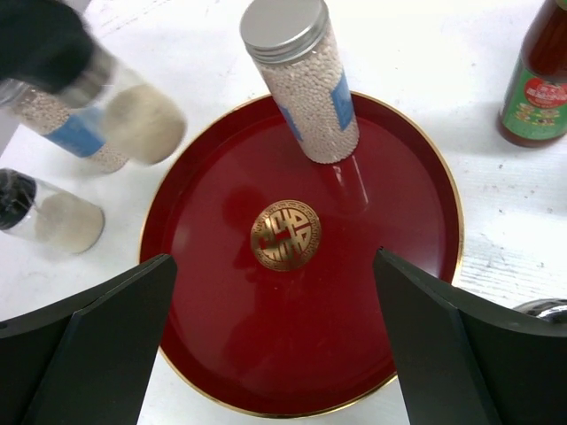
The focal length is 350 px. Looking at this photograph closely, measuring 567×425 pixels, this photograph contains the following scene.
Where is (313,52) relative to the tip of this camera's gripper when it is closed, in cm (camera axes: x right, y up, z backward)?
(2.3, 12.4, -7.3)

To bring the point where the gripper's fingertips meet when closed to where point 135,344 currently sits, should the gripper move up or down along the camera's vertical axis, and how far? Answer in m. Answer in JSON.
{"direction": "down", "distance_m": 0.021}

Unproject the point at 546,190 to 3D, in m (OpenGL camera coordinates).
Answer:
(0.206, 0.020, -0.272)

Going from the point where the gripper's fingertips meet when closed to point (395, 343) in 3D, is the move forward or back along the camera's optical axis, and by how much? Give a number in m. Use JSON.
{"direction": "back", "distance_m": 0.028}

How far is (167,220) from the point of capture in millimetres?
380

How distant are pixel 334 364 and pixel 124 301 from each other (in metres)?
0.215

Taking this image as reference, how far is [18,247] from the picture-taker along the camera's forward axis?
0.460 m

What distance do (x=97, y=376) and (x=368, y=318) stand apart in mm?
228

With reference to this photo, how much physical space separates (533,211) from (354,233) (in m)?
0.140

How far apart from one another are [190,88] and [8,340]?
17.46 inches

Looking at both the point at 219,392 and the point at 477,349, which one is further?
the point at 219,392

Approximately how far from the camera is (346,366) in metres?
0.272

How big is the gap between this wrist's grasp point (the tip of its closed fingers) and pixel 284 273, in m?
0.172

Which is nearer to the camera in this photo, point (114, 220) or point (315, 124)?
point (315, 124)

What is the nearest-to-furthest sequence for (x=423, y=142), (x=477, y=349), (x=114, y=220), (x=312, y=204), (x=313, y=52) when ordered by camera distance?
(x=477, y=349), (x=313, y=52), (x=423, y=142), (x=312, y=204), (x=114, y=220)

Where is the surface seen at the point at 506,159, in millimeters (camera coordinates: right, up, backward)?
(186, 47, -290)

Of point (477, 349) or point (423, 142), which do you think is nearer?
point (477, 349)

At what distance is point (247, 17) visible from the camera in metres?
0.230

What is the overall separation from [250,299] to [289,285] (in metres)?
0.039

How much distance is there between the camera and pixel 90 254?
41.1 centimetres

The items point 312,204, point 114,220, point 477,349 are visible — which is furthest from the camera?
point 114,220

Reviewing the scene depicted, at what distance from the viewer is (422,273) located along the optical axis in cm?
11.1

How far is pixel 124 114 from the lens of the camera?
24.2 cm

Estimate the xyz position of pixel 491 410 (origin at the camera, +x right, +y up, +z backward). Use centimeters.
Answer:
(4.1, -3.8, -6.8)

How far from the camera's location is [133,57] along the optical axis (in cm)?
52.7

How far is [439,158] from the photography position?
0.281 meters

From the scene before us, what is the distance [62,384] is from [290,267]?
250 mm
